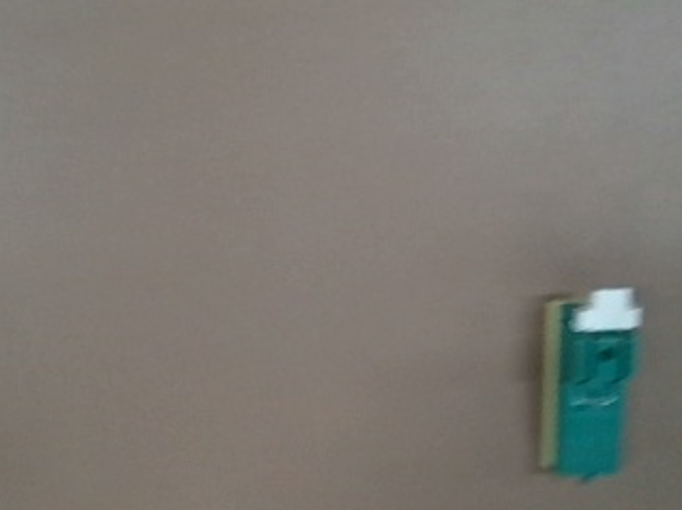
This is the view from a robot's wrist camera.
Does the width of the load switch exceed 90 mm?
no
